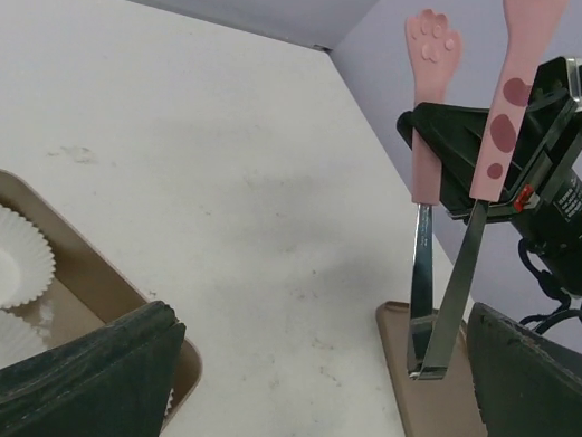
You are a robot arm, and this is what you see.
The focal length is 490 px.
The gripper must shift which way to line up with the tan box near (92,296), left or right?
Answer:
Left.
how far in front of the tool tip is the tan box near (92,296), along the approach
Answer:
4.1 inches.
